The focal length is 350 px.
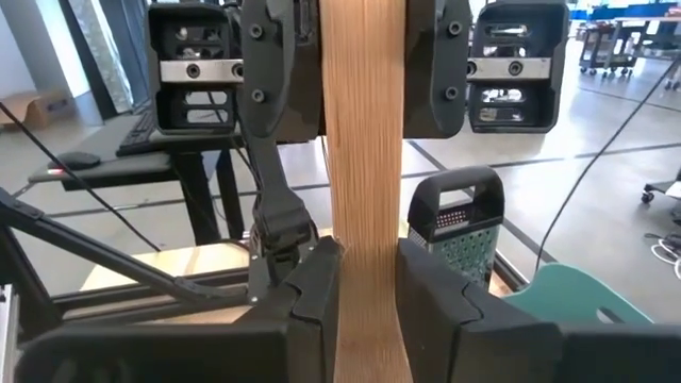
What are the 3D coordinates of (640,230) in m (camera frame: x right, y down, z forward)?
(1.858, 0.228, 2.094)

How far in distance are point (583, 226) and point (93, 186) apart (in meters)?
2.549

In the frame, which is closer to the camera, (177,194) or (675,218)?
(675,218)

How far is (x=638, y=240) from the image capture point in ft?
6.575

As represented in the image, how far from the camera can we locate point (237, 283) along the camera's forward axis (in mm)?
592

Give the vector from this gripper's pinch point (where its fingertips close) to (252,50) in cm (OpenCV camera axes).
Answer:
(-4.3, -7.4, 2.3)

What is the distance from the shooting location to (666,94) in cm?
469.4

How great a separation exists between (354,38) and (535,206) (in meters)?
2.701

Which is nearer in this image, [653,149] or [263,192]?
[263,192]

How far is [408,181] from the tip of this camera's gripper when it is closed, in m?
2.778

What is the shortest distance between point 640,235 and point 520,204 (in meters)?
0.668

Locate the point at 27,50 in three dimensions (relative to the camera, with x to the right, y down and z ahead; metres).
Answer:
(-4.072, -1.874, 4.493)

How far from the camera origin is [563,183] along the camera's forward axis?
267.5cm

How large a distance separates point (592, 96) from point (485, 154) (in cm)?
277.0

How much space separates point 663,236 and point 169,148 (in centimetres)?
266.0

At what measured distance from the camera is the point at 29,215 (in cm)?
42.8

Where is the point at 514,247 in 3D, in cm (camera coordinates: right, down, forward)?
(104.9, 32.1, 203.2)

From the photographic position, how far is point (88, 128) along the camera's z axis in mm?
4331

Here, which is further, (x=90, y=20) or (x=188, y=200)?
(x=90, y=20)

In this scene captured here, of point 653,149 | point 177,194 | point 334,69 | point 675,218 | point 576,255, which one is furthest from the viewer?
point 653,149

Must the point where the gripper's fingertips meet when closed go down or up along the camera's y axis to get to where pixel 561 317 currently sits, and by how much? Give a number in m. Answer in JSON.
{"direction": "down", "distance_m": 0.147}

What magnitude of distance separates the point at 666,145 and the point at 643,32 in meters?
2.886

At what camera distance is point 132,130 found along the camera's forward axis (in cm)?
112.0

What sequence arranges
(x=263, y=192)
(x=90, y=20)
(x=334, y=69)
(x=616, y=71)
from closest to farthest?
(x=334, y=69), (x=263, y=192), (x=90, y=20), (x=616, y=71)

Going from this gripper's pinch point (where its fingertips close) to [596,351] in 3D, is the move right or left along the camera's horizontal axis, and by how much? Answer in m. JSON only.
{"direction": "right", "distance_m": 0.017}

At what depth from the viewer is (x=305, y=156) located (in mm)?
3522

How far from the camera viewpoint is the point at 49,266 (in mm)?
2005
